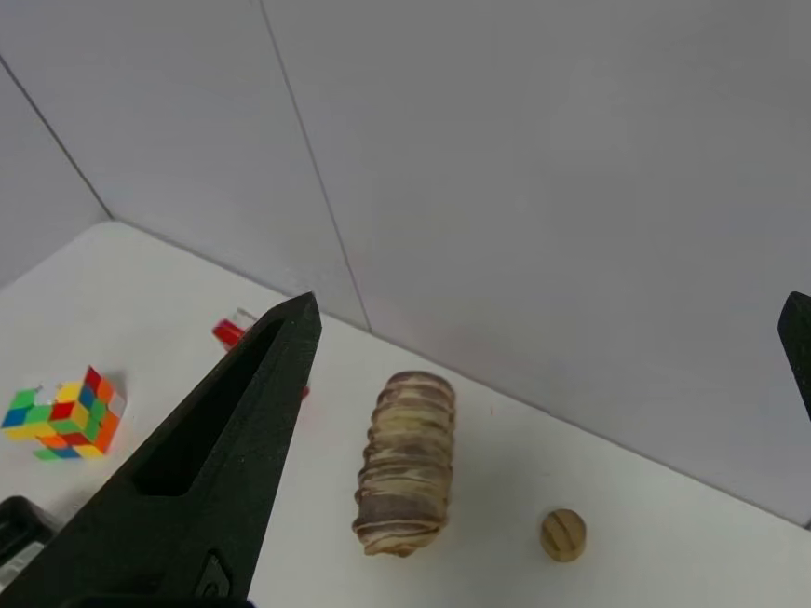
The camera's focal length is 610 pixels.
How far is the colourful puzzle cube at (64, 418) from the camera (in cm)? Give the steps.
Physical size ≈ 5.9 cm
Endpoints: (56, 392), (78, 458)
Size in the image = sqrt((78 - 56)^2 + (458 - 392)^2) = 70 px
Depth = focal length * physical size / size in the image = 610 * 5.9 / 70 = 51.4 cm
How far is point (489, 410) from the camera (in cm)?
52.4
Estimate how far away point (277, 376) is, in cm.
9.6
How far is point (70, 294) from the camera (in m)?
0.64
